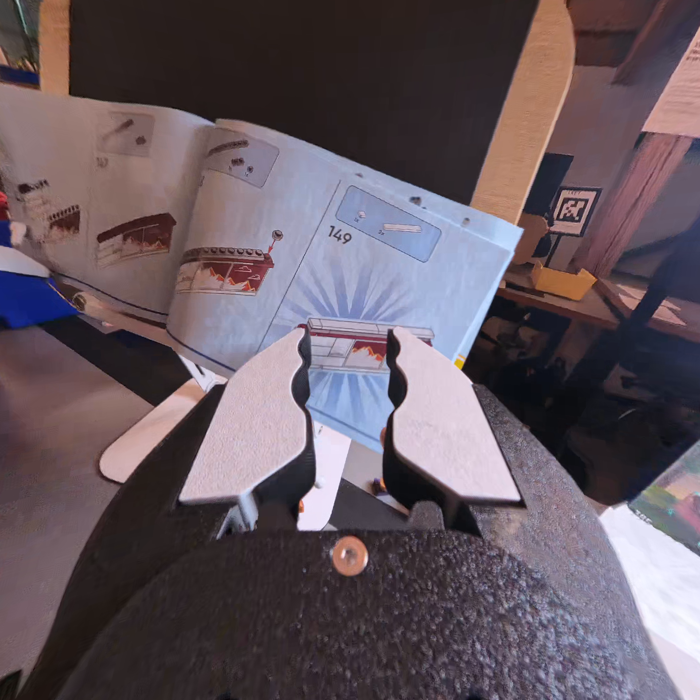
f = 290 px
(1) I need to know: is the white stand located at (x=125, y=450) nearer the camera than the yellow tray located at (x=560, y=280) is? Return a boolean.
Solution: True
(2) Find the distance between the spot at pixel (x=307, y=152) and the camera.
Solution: 16.4 centimeters.
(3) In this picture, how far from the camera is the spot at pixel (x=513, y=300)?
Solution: 134.1 centimeters.
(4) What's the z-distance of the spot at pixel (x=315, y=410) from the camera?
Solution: 16.5 centimeters.
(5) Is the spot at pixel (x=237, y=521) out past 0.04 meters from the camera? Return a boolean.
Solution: True
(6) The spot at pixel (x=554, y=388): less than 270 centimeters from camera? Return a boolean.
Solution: True
